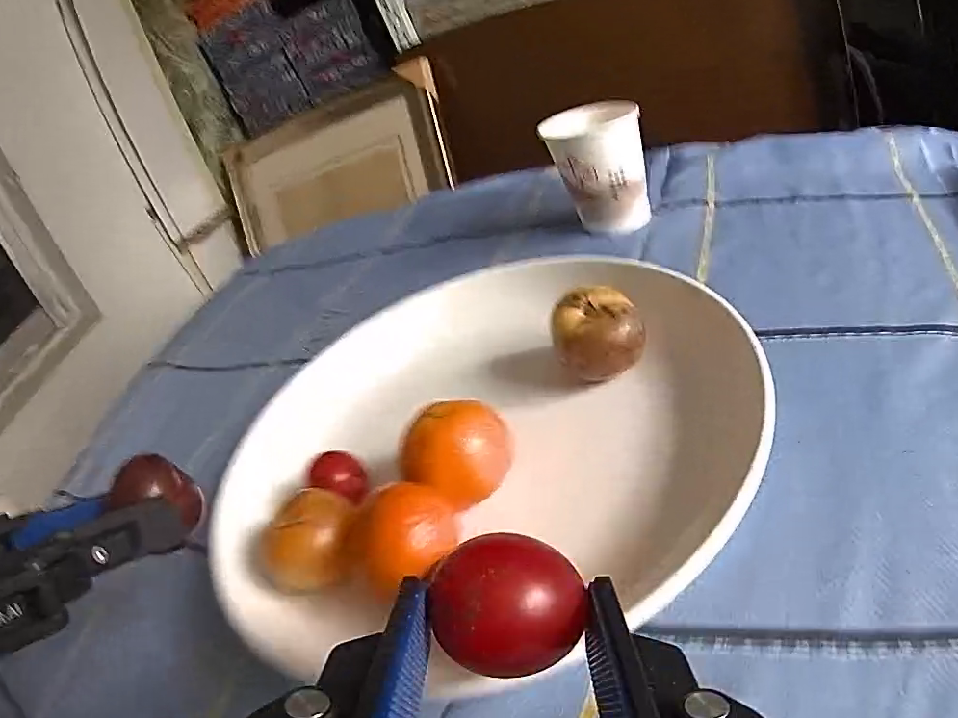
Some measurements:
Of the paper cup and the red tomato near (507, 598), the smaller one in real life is the red tomato.
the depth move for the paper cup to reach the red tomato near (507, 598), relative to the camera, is closer
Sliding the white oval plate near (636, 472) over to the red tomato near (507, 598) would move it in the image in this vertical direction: down.
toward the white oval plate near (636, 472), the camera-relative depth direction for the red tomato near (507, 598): farther
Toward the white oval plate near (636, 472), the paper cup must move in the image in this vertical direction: down.
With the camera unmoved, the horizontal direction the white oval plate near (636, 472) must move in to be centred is left.
